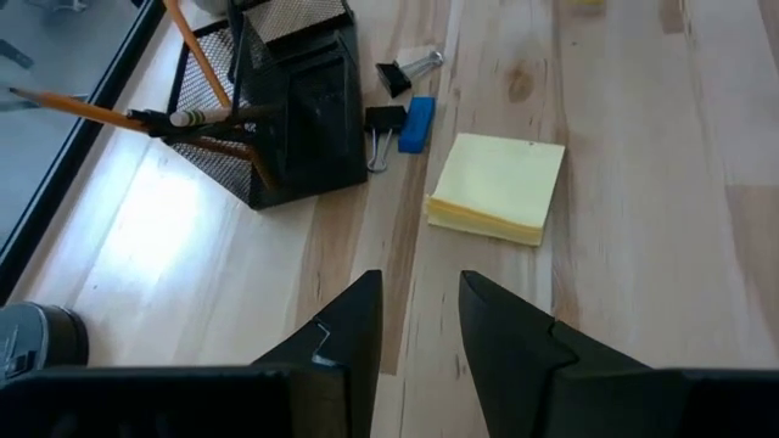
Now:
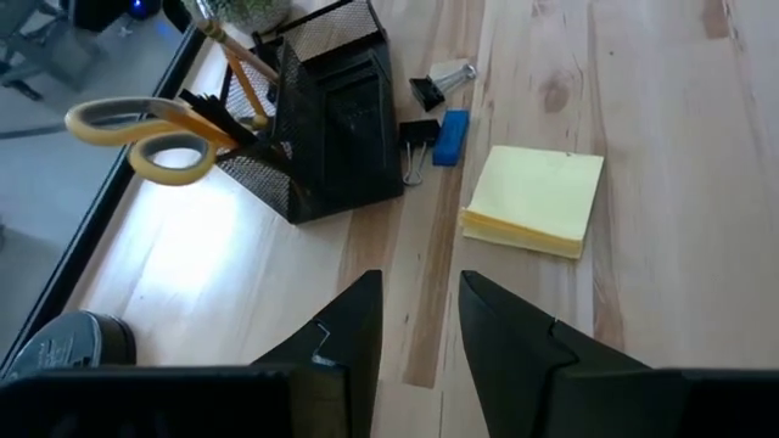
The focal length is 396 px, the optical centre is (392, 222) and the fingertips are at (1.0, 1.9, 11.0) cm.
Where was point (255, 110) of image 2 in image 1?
[213, 90]
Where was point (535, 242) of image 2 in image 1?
[498, 229]
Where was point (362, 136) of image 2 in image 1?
[327, 121]
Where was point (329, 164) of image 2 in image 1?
[292, 149]
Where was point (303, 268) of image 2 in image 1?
[266, 255]
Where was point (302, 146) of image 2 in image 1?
[264, 129]
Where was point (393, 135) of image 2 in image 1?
[359, 121]
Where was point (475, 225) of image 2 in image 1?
[440, 213]
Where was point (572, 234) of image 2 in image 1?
[533, 222]
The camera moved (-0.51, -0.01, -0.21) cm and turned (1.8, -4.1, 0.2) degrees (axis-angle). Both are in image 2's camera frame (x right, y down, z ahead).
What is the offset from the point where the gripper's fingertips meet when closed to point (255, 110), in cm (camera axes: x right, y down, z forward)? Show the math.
Same point in image 1: (213, 90)
Lens distortion: small
Without the rotation = (213, 90) rotated by (-1.8, 4.1, -0.2) degrees = (247, 108)
Shift in x = 247 - 255 = -8 px, too small to triangulate
Estimated depth ≈ 30.3 cm
Right of the camera ≈ -10.6 cm
Down from the camera ≈ -8.7 cm
Offset = (right, down, depth) - fingertips = (-10.6, -8.7, 30.3) - (1.0, 1.9, 11.0) = (-11.6, -10.6, 19.3) cm
Between the fingers? no
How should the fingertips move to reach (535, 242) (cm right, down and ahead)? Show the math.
Same point in image 1: (498, 229)
Lens distortion: small
Without the rotation = (498, 229) rotated by (-1.8, 4.1, -0.2) degrees = (529, 241)
Shift in x = 529 - 535 = -6 px, too small to triangulate
Estimated depth ≈ 25.0 cm
Right of the camera = (x - centre x) · depth / focal length = (535 - 392) · 25.0 / 396 = 9.0 cm
Down from the camera = (y - centre y) · depth / focal length = (242 - 222) · 25.0 / 396 = 1.3 cm
Offset = (right, down, depth) - fingertips = (9.0, 1.3, 25.0) - (1.0, 1.9, 11.0) = (8.0, -0.6, 14.0) cm
Between the fingers? no
